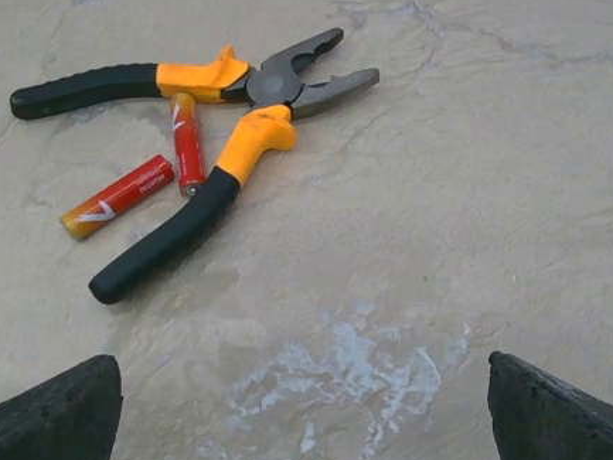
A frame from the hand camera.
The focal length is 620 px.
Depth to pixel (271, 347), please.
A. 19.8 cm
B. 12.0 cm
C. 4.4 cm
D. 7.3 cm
A
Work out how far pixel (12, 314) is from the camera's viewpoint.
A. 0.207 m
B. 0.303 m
A
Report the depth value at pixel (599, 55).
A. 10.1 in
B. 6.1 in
A
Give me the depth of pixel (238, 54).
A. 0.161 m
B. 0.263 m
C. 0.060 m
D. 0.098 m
B
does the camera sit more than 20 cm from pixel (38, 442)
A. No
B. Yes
A
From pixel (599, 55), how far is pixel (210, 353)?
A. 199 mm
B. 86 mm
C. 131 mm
A
